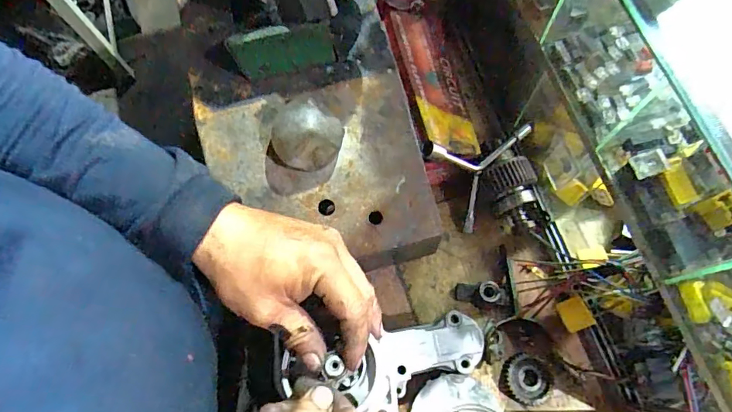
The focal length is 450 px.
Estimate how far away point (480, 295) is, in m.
0.43
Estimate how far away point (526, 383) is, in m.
0.40
